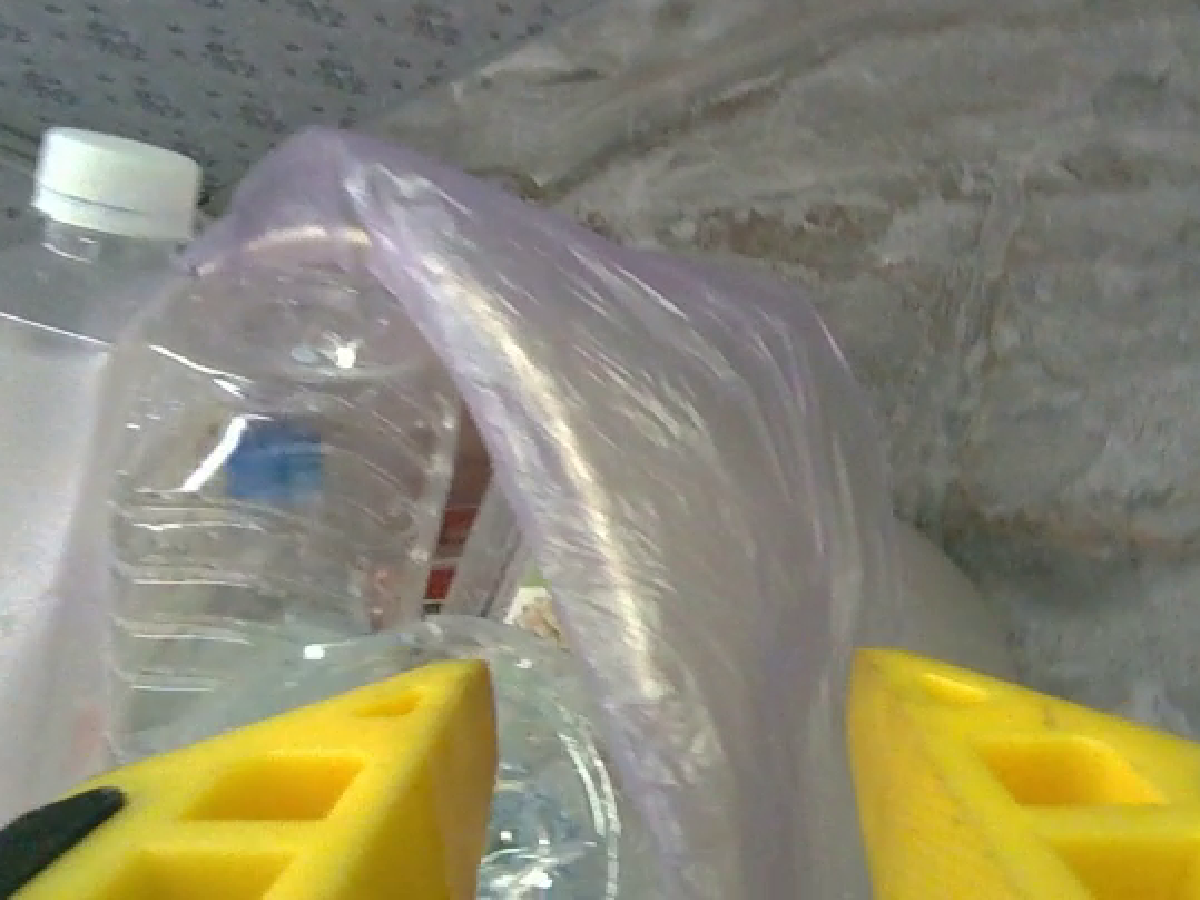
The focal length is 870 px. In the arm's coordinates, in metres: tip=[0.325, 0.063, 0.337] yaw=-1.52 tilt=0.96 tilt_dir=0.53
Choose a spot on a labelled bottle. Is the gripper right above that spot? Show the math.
Labelled bottle: at (286, 426)
Spot straight below the gripper: (1119, 694)
Offset right in the picture ≈ -0.113 m
Offset up in the picture ≈ 0.057 m
Picture right, in the arm's axes = (cos(yaw), sin(yaw)) = (cos(-1.52), sin(-1.52)) = (0.051, -0.999)
Picture up, in the arm's axes = (-sin(yaw), cos(yaw)) = (0.999, 0.051)
Move = offset right × picture right + offset up × picture up = -0.113 × (0.051, -0.999) + 0.057 × (0.999, 0.051) = (0.051, 0.116) m
Target = tip + move = (0.325, 0.063) + (0.051, 0.116) = (0.376, 0.179) m
Distance to move = √(0.051² + 0.116²) = 0.127 m
Lined up (within 0.02 m)? 0.127 ≥ 0.02, so no
